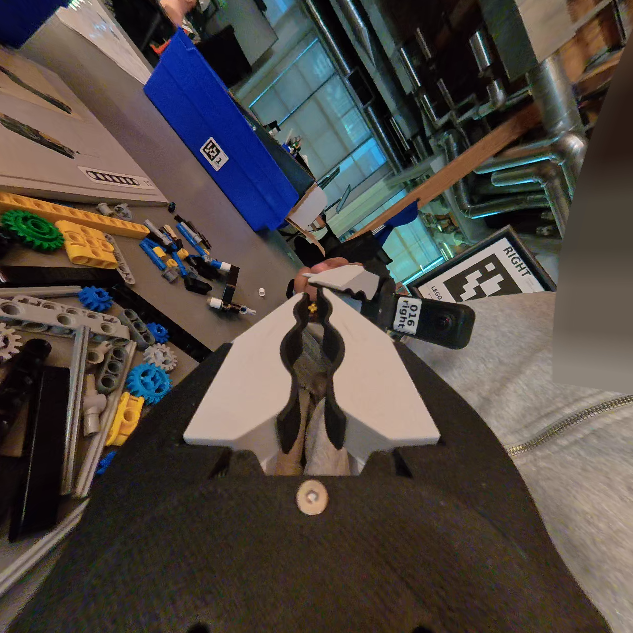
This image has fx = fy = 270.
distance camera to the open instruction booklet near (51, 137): 17.4 cm
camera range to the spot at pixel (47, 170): 15.4 cm
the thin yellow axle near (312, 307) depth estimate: 13.0 cm
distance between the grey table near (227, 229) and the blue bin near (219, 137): 17.7 cm
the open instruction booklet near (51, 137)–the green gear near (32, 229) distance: 9.9 cm
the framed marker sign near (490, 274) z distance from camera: 73.9 cm
